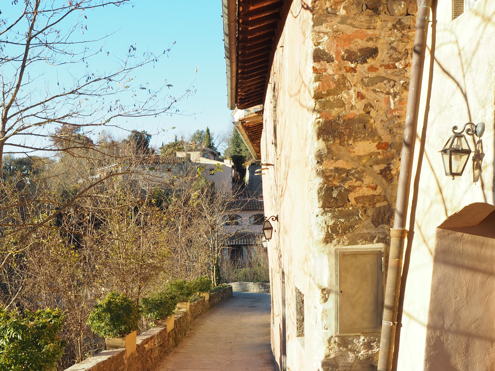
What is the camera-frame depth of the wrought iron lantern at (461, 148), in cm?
317.0
